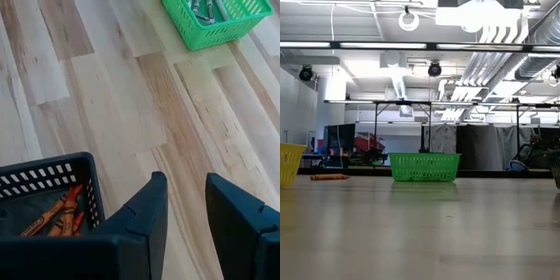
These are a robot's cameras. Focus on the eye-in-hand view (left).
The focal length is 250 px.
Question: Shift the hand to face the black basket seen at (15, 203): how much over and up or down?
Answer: Left by 149 mm and down by 79 mm

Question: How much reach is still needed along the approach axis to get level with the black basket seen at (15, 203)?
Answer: About 97 mm

